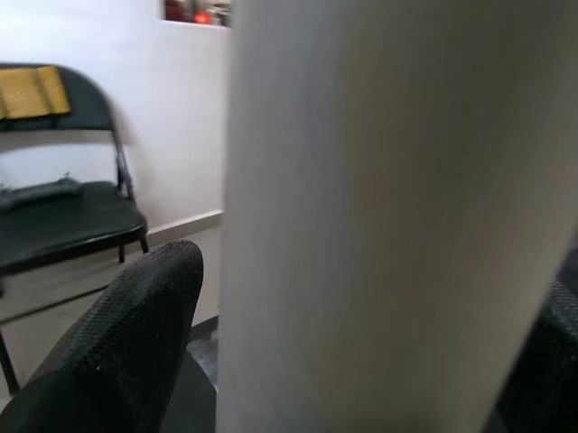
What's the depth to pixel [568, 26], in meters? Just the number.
0.028
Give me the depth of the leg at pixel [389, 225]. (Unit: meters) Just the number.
0.034
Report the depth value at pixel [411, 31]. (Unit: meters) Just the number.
0.028
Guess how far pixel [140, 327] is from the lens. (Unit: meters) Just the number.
0.064
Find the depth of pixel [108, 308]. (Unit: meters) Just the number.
0.064
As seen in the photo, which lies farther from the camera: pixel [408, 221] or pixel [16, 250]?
pixel [16, 250]
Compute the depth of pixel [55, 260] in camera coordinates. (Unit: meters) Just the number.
0.842
